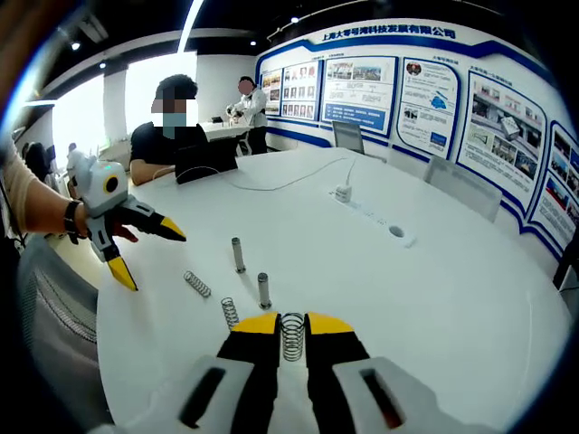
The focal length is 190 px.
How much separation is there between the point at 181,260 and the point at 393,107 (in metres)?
2.318

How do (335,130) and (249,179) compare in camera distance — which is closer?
(249,179)

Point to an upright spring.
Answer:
(291, 336)

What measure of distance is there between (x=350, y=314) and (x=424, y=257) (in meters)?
0.219

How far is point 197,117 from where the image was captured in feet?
10.614

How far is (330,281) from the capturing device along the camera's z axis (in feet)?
0.881

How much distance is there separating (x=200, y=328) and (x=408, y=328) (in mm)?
270

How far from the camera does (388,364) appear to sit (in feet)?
0.156

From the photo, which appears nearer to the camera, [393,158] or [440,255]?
[440,255]

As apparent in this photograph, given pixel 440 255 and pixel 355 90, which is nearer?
pixel 440 255

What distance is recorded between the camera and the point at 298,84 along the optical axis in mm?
2652

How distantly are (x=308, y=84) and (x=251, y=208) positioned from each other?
3.024m

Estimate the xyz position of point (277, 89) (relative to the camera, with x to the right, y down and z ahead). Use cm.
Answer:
(-32.9, -267.4, 312.5)

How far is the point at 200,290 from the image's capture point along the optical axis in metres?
0.226

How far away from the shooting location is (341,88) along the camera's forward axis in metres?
2.056

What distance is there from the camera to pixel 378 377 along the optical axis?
5.0 centimetres

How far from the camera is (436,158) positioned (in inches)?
27.27

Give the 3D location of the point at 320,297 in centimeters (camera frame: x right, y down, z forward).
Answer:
(3.7, 10.0, 24.5)
